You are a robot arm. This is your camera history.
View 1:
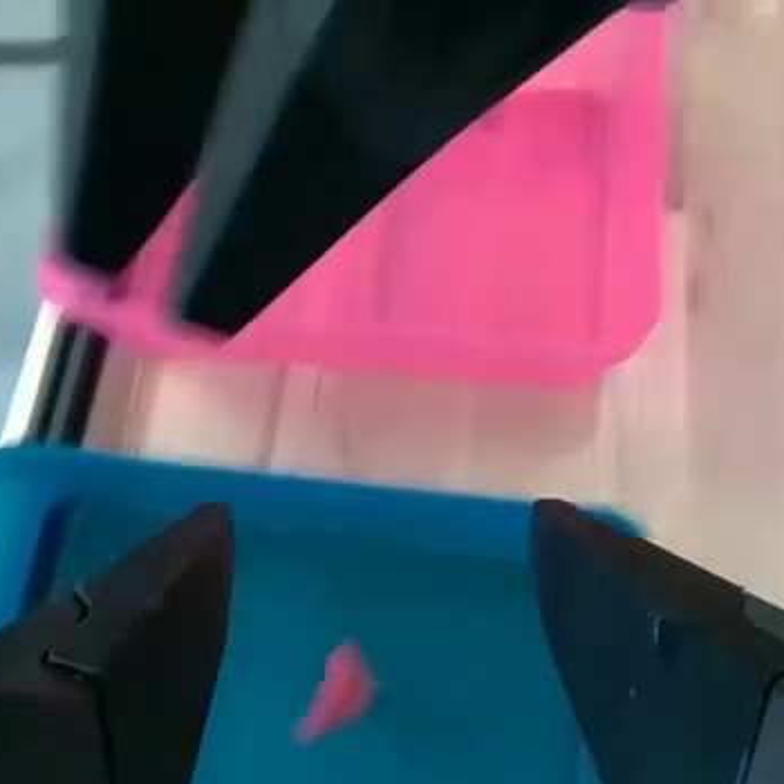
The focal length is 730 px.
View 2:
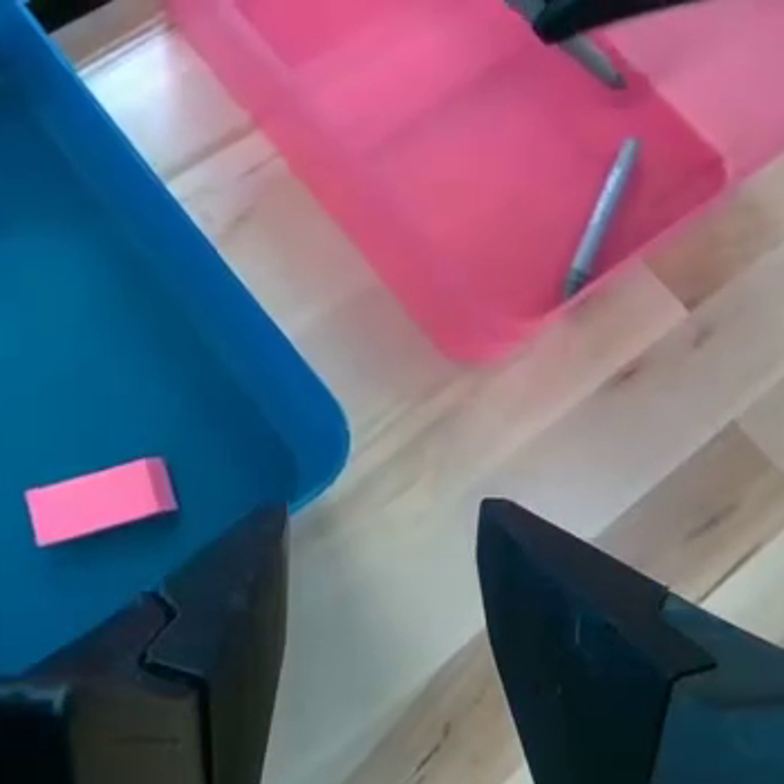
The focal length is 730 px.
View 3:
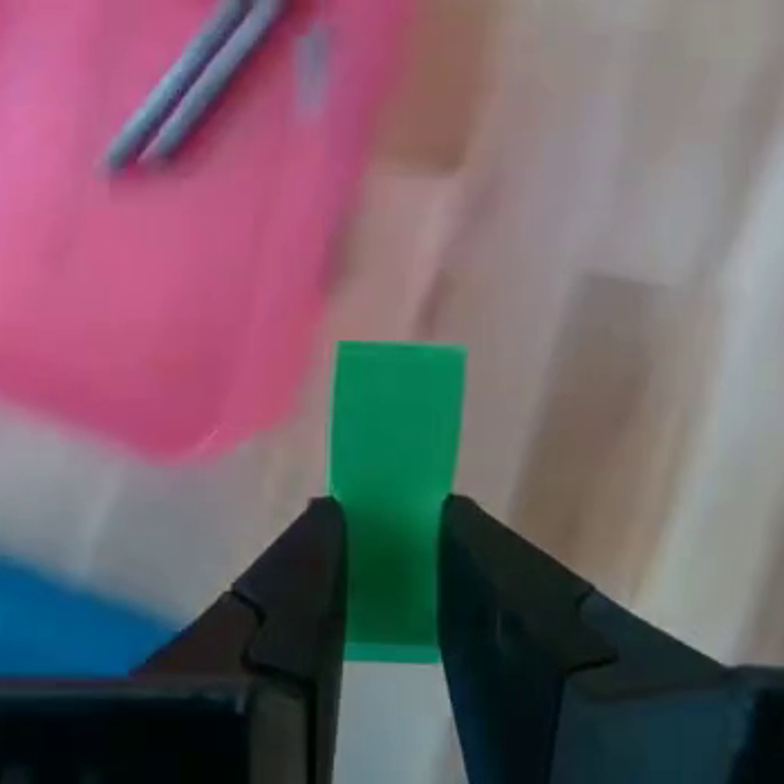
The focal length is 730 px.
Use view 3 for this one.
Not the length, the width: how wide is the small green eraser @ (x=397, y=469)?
15 mm.
